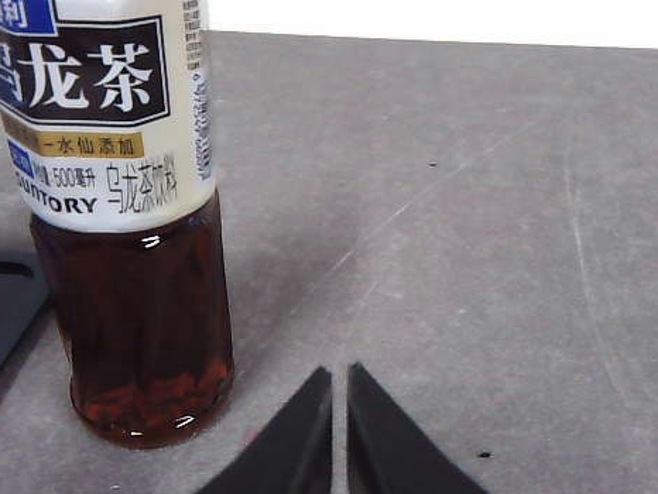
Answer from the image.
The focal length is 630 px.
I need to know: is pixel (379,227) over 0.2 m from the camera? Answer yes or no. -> Yes.
